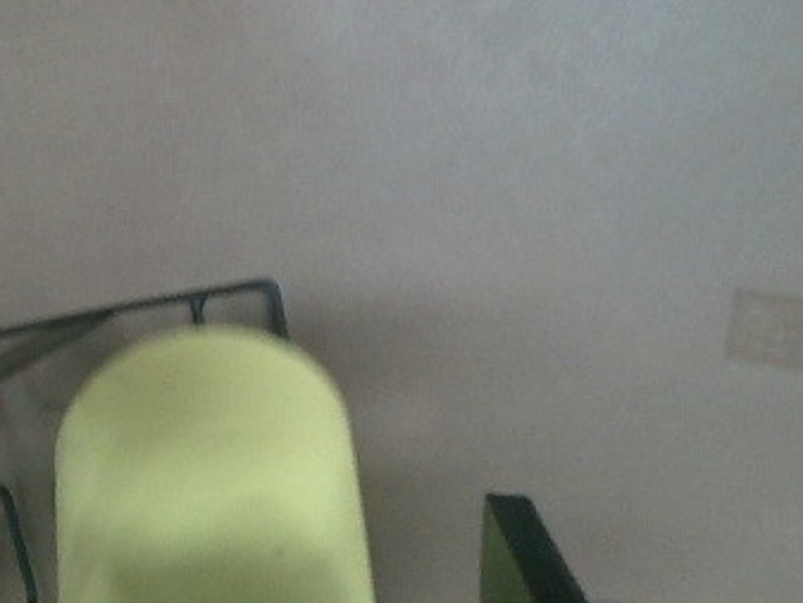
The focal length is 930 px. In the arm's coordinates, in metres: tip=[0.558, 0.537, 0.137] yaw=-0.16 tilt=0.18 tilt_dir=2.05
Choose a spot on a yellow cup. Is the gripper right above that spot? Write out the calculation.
Yellow cup: pixel (215, 530)
Where the gripper would land: (227, 496)
Gap right in the image ≈ -0.002 m
Gap up in the image ≈ -0.005 m
Image right, in the arm's axes = (cos(yaw), sin(yaw)) = (cos(-0.16), sin(-0.16)) = (0.987, -0.159)
Image up, in the arm's axes = (-sin(yaw), cos(yaw)) = (0.159, 0.987)
Move = gap right × image right + gap up × image up = -0.002 × (0.987, -0.159) + (-0.005) × (0.159, 0.987) = (-0.003, -0.005) m
New position = tip + move = (0.558, 0.537) + (-0.003, -0.005) = (0.555, 0.532) m
Distance to move = √((-0.003)² + (-0.005)²) = 0.006 m
Lined up (within 0.02 m)? 0.006 < 0.02, so yes
